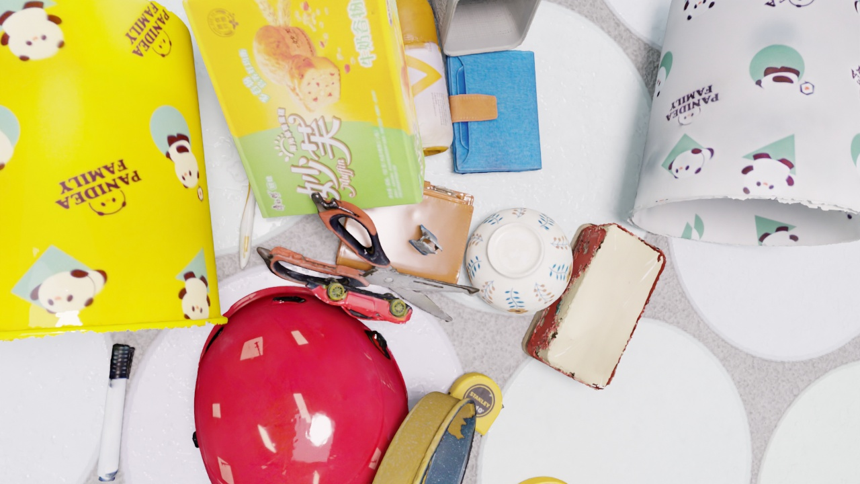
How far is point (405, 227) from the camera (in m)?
0.63
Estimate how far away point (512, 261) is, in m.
0.60
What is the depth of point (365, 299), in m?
0.58
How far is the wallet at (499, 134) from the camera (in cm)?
66.7
